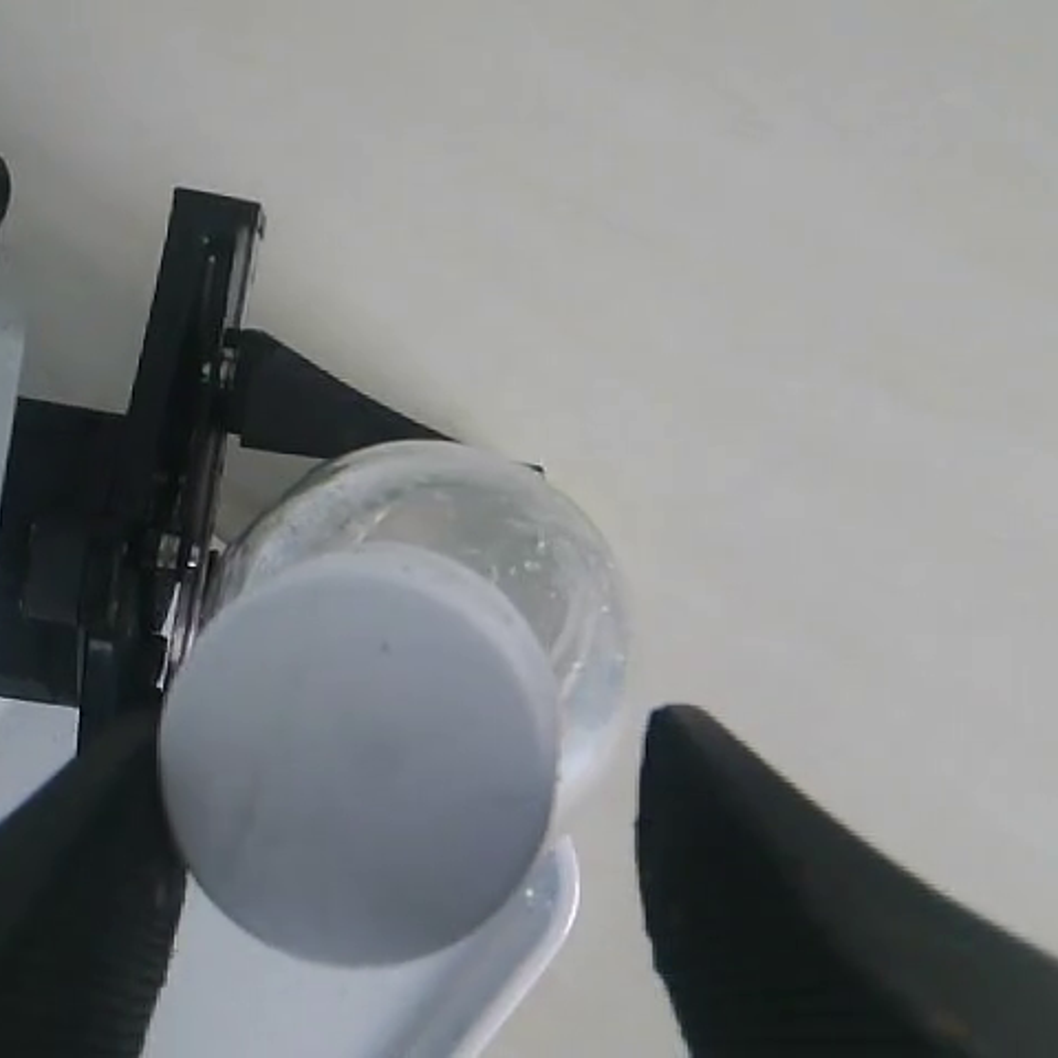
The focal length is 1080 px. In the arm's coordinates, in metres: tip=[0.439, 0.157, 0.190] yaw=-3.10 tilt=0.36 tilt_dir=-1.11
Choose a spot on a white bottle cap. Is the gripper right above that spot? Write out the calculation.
White bottle cap: at (366, 761)
Going straight down, the gripper lands at: (419, 790)
Gap right in the picture ≈ -0.003 m
Gap up in the picture ≈ 0.008 m
Picture right, in the arm's axes = (cos(yaw), sin(yaw)) = (cos(-3.10), sin(-3.10)) = (-0.999, -0.042)
Picture up, in the arm's axes = (-sin(yaw), cos(yaw)) = (0.042, -0.999)
Move = gap right · picture right + gap up · picture up = -0.003 · (-0.999, -0.042) + 0.008 · (0.042, -0.999) = (0.003, -0.008) m
Target = tip + move = (0.439, 0.157) + (0.003, -0.008) = (0.442, 0.149) m
Length of the move = √(0.003² + (-0.008)²) = 0.009 m
Lined up (within 0.02 m)? 0.009 < 0.02, so yes
